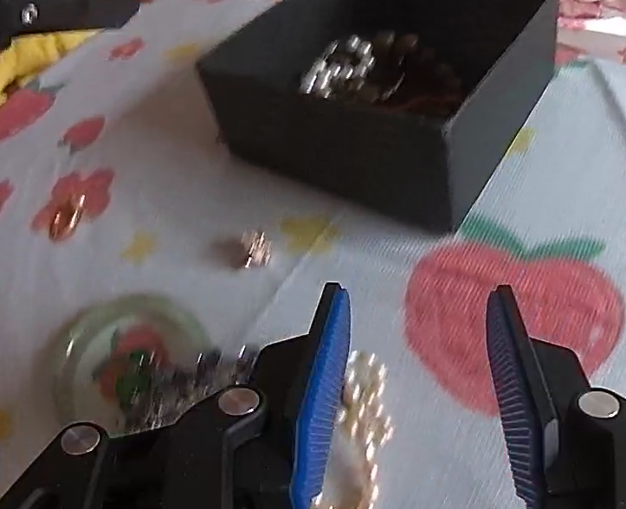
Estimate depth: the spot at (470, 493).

About 14.4 centimeters.

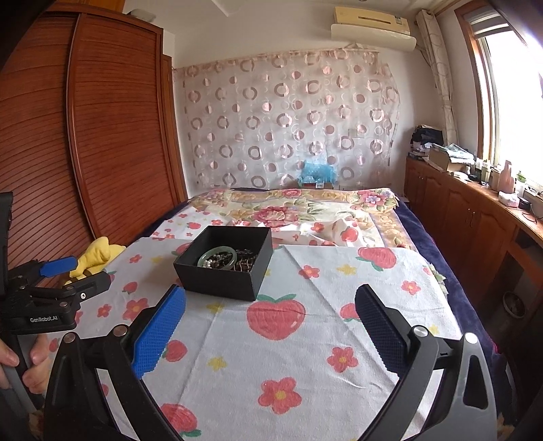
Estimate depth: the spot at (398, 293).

About 26.7 centimeters.

